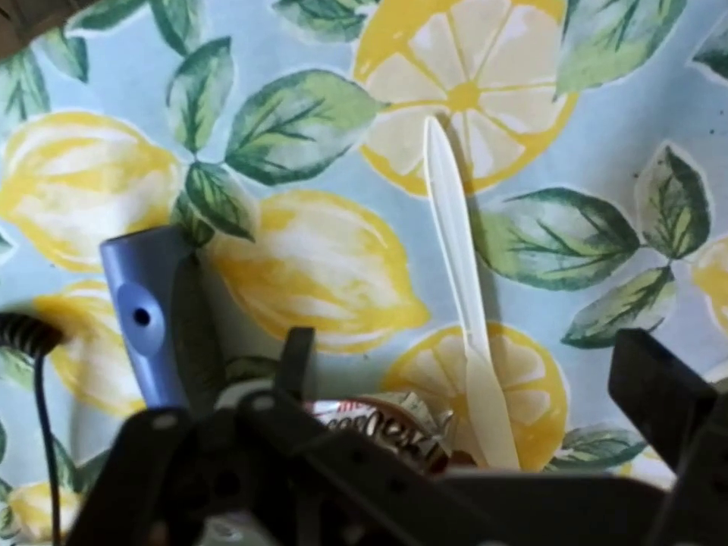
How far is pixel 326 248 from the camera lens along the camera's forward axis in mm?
213

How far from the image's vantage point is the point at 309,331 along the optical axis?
0.472ft

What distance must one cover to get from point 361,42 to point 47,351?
0.641 feet

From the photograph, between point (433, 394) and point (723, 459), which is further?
point (433, 394)

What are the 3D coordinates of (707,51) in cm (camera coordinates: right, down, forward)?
(10.2, -6.6, 16.5)

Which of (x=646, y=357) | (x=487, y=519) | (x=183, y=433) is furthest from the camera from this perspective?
(x=646, y=357)

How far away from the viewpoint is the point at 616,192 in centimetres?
18.2

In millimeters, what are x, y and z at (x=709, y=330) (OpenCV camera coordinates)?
(118, 20, 191)

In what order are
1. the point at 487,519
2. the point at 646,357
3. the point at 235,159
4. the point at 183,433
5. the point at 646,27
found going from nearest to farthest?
the point at 487,519 → the point at 183,433 → the point at 646,357 → the point at 646,27 → the point at 235,159

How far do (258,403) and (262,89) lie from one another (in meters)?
0.128

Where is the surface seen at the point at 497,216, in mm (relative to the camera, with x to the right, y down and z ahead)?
(47, -20, 195)

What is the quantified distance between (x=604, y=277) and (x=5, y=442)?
0.982 feet

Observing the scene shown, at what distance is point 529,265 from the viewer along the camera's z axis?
19.8 centimetres

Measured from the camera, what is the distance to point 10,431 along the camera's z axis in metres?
0.287

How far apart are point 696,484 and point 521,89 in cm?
13.3

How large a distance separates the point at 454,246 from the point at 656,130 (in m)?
0.073

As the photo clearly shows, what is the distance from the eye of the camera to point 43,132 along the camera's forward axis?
0.226 metres

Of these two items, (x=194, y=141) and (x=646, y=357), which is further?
(x=194, y=141)

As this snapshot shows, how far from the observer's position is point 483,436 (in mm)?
223

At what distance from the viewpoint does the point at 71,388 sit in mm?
267

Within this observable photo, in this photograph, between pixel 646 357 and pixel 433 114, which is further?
pixel 433 114

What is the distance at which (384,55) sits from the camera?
0.612 feet

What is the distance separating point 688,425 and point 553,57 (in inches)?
4.51
